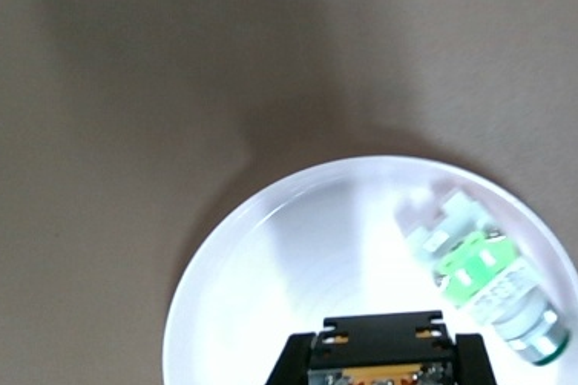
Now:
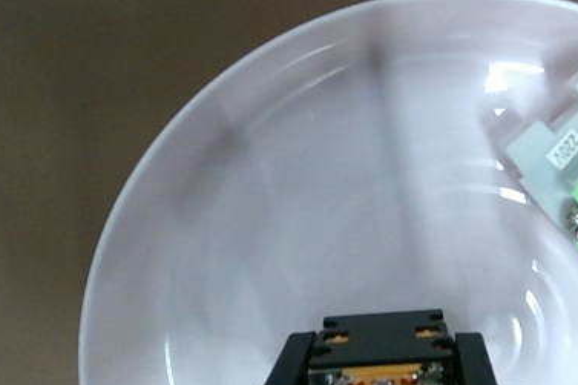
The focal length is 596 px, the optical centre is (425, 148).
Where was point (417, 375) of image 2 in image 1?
moved
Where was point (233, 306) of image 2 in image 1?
[249, 323]
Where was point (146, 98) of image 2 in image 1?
[199, 205]
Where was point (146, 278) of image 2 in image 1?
[199, 309]
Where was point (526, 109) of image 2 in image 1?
[420, 212]
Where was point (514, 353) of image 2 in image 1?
hidden
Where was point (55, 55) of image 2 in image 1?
[146, 180]
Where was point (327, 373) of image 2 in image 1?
moved
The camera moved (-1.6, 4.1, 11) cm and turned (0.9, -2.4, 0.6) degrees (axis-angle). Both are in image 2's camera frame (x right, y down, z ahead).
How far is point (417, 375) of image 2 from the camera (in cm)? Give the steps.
Same point in image 1: it moved, so can't triangulate
Depth by eye ≈ 13.3 cm
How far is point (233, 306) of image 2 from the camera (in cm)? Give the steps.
Same point in image 1: (249, 323)
Lens distortion: small
Without the rotation = (249, 323) rotated by (-0.9, 2.4, -0.6) degrees = (277, 333)
Shift in x = 277 − 233 = 44 px
Pixels from centre = 277 − 425 = -148 px
Depth = (focal length × move right − pixels from centre × move ahead) / shift = (596 × (-1.6) − (-148) × 11) / 44 = (-953.6 − (-1628)) / 44 = 674.4 / 44 = 15.3 cm
